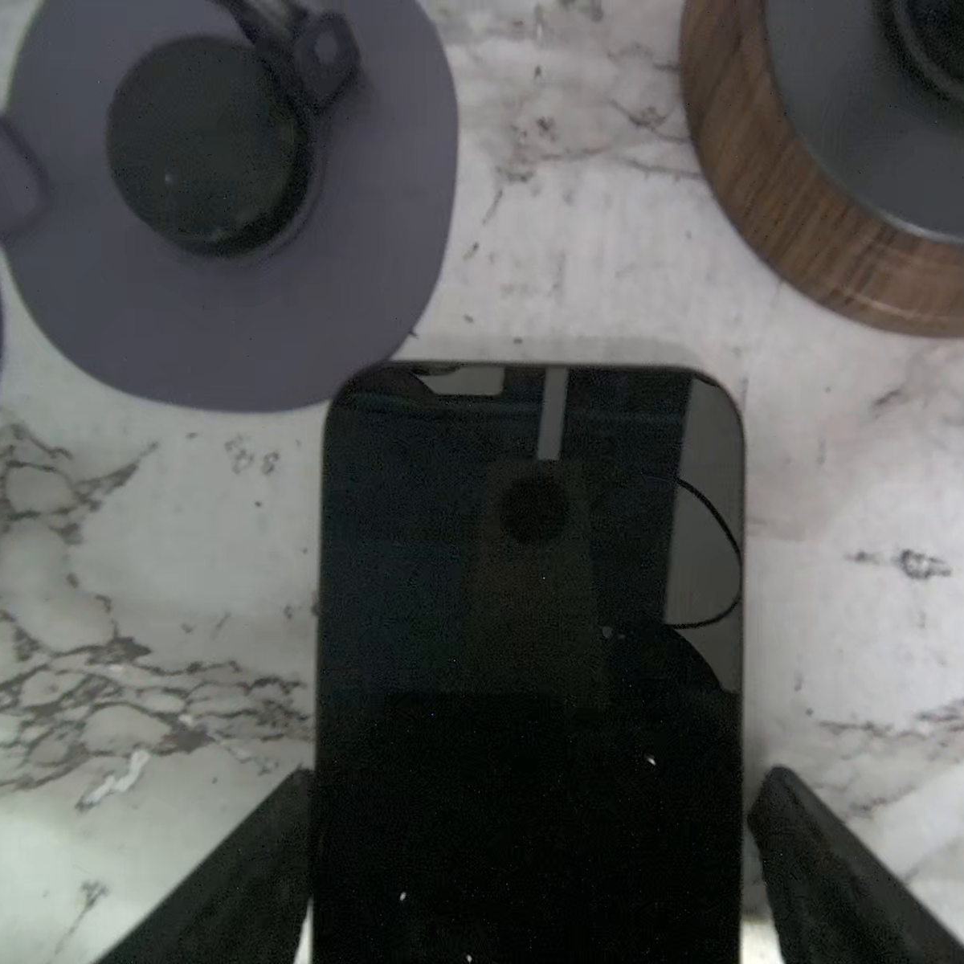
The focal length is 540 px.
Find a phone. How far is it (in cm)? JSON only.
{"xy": [525, 825], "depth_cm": 8.7}
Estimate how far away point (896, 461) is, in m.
0.096
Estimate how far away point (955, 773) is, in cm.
9.7
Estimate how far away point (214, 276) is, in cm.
9.6
